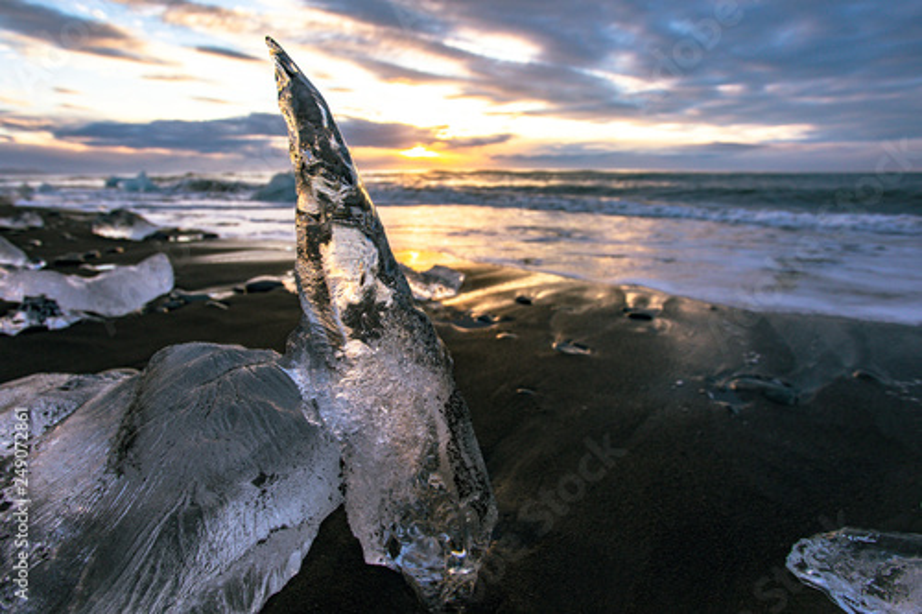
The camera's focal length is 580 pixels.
The estimated depth of the small ice fragment at (122, 225) from the camera is 401.5cm.
The camera sees the spot at (415, 349) at a depth of 102.9cm.
In this image, the depth of the spot at (63, 485) is roughly 94.3cm.
The small ice fragment at (122, 225) lies at a distance from the spot at (308, 124) of about 369.2cm.
